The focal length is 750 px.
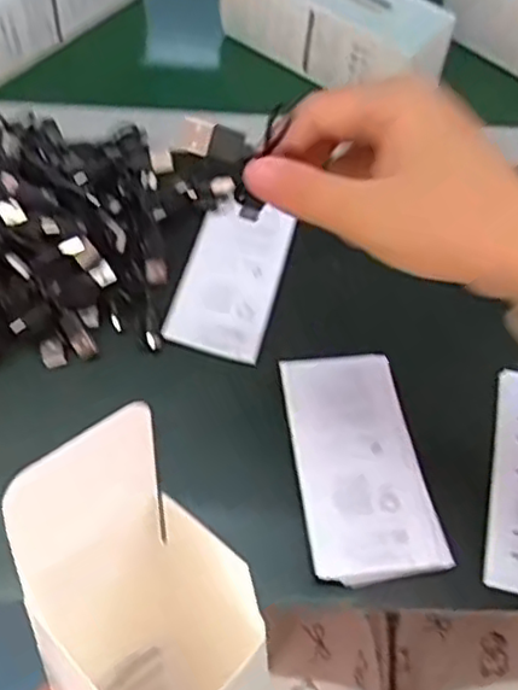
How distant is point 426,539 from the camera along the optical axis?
1.248 feet

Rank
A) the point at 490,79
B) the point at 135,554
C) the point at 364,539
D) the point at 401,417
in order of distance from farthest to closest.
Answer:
the point at 490,79, the point at 401,417, the point at 364,539, the point at 135,554

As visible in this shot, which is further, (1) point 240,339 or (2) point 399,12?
(2) point 399,12

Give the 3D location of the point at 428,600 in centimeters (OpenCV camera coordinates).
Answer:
(8.5, 12.8, 37.4)

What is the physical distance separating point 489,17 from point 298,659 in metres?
0.48

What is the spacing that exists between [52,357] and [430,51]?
1.103ft

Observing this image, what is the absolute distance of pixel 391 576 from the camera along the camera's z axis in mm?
370

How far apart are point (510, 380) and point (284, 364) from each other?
0.437 ft

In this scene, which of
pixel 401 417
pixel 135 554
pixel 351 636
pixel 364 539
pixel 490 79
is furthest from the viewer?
pixel 490 79

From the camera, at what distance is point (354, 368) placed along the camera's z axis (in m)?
0.42

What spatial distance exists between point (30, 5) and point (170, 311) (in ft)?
0.88

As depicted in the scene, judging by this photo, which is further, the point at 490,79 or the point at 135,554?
the point at 490,79

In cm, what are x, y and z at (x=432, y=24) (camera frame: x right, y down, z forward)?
(11.8, -21.8, 52.9)

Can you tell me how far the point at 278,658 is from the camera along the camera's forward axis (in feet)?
1.51

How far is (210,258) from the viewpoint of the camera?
0.47 meters

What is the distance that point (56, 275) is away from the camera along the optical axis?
0.41 meters

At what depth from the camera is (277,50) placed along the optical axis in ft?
1.91

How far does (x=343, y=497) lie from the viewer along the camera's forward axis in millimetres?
386

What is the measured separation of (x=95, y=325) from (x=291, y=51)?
27.4 centimetres

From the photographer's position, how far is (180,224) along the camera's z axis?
1.557 ft

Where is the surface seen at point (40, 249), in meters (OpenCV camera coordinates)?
(-0.118, -0.051, 0.405)

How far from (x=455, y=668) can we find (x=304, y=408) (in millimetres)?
229

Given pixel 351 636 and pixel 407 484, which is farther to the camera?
pixel 351 636
